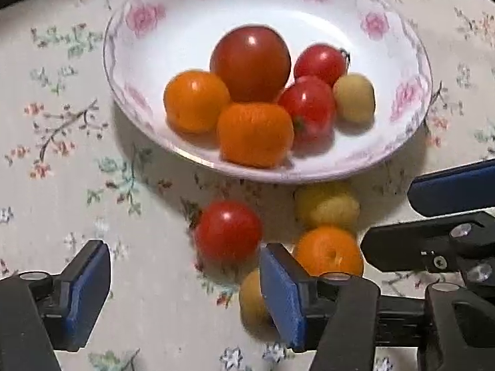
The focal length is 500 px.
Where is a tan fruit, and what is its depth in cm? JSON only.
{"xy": [354, 93], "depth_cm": 24.6}
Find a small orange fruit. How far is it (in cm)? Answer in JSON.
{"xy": [195, 99], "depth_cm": 23.6}
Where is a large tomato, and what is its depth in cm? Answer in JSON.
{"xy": [250, 59], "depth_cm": 24.6}
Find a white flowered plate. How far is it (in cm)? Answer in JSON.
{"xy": [165, 32], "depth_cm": 30.0}
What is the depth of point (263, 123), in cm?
22.1
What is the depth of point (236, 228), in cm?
20.6
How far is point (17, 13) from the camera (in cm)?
32.9
